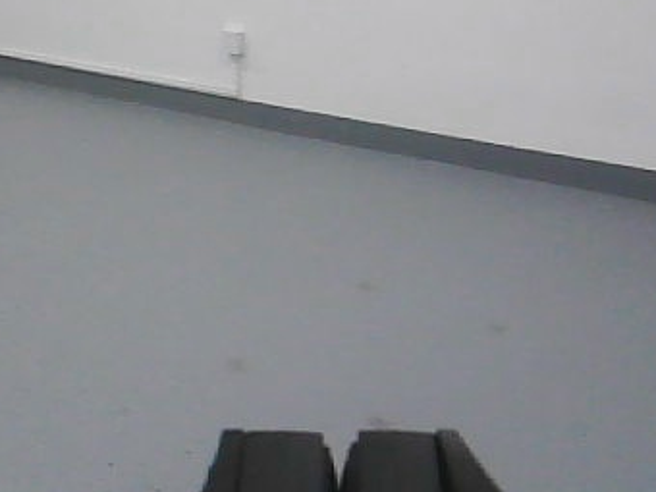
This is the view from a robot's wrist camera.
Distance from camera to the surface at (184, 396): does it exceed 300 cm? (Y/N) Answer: N
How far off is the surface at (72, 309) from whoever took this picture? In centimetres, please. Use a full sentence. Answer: The distance from the camera to the surface at (72, 309) is 217.0 cm.
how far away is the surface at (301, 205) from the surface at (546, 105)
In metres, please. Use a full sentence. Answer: As the crow flies, the surface at (546, 105) to the surface at (301, 205) is 0.793 m.
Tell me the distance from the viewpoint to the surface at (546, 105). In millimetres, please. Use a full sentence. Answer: The surface at (546, 105) has a depth from the camera of 2844 mm.
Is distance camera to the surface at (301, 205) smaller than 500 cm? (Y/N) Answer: Y
